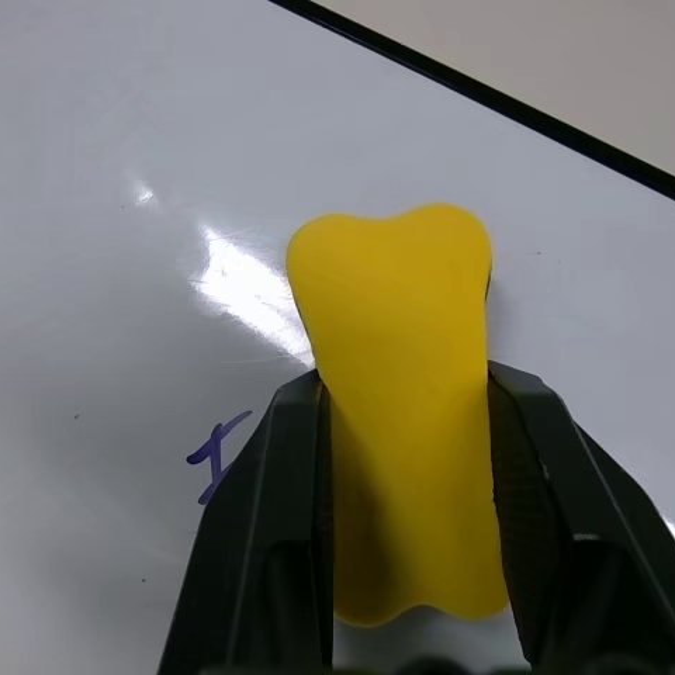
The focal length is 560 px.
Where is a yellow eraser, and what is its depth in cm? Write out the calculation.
Pixel: (388, 288)
Endpoints: (386, 220), (412, 606)
Size in the image = √((412 − 386)² + (606 − 220)²) = 387 px
True size ≈ 6.4 cm
Depth = focal length × true size / size in the image = 560 × 6.4 / 387 = 9.3 cm
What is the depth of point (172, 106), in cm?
13.3
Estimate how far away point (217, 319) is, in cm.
12.2
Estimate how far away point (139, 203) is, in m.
0.13
